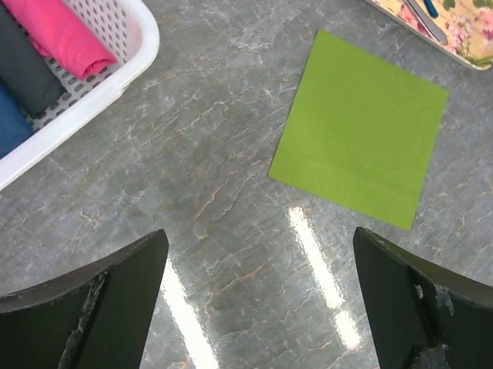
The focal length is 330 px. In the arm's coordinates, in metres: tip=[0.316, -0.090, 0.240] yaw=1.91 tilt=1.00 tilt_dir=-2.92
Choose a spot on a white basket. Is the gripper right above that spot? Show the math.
White basket: pixel (120, 20)
Going straight down, the gripper lands at: (226, 233)
Error right in the image ≈ -0.102 m
Error up in the image ≈ 0.192 m
Image right, in the arm's axes = (cos(yaw), sin(yaw)) = (cos(1.91), sin(1.91)) = (-0.333, 0.943)
Image up, in the arm's axes = (-sin(yaw), cos(yaw)) = (-0.943, -0.333)
Move = error right · image right + error up · image up = -0.102 · (-0.333, 0.943) + 0.192 · (-0.943, -0.333) = (-0.147, -0.160) m
New position = tip + move = (0.316, -0.090) + (-0.147, -0.160) = (0.169, -0.250) m
Length of the move = √((-0.147)² + (-0.160)²) = 0.217 m
Lined up (within 0.02 m)? 0.217 ≥ 0.02, so no
